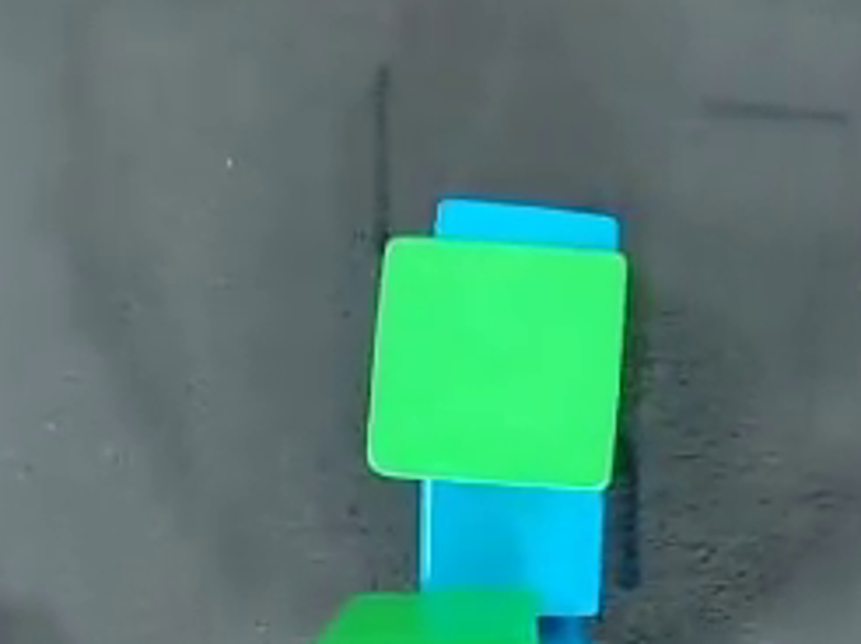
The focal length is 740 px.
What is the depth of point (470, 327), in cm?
8.8
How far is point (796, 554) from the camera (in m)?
0.147
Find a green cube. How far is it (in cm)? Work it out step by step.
Pixel: (498, 330)
Edge pixels: (377, 355), (618, 373)
Apparent size = sqrt((618 - 377)^2 + (373 - 355)^2) = 242 px
Physical size: about 2.9 cm
Depth = focal length * physical size / apparent size = 740 * 2.9 / 242 = 8.9 cm
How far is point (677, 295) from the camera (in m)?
0.145
